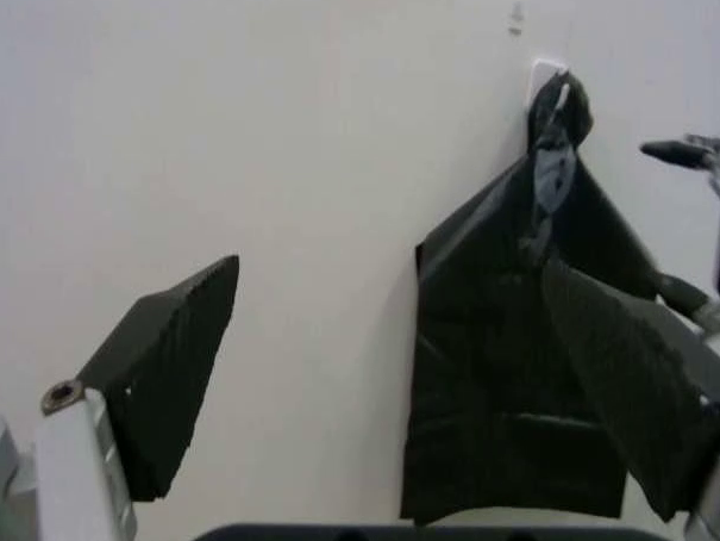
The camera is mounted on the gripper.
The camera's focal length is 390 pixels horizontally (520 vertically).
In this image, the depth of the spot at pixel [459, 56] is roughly 468mm.
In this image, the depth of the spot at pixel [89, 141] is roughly 410mm.
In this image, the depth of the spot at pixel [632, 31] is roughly 499mm.
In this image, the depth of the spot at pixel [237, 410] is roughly 477mm.
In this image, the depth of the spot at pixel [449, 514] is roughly 509mm.
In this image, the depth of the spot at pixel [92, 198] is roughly 418mm.
